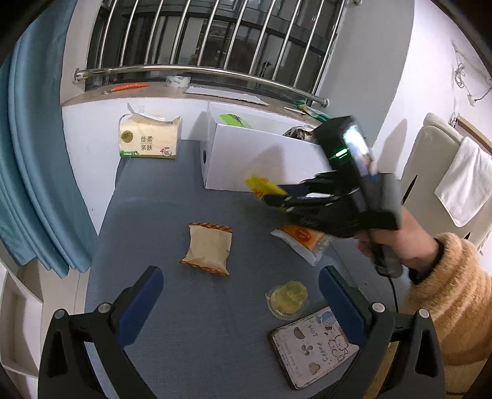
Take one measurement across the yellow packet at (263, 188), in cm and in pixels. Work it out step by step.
Actual span ≈ 2.9 cm
Edges: (259, 197), (269, 180)
Apparent span = √((269 - 259)² + (197 - 180)²) = 20 px
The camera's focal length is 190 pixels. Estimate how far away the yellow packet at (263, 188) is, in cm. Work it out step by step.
Distance from the camera = focal length × actual span / apparent span = 190 × 2.9 / 20 = 27.6 cm
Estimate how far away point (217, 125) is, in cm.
24.8
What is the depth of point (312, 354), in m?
0.143
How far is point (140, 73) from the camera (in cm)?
64.2
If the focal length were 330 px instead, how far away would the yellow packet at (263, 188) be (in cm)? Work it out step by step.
Distance from the camera = focal length × actual span / apparent span = 330 × 2.9 / 20 = 47.9 cm
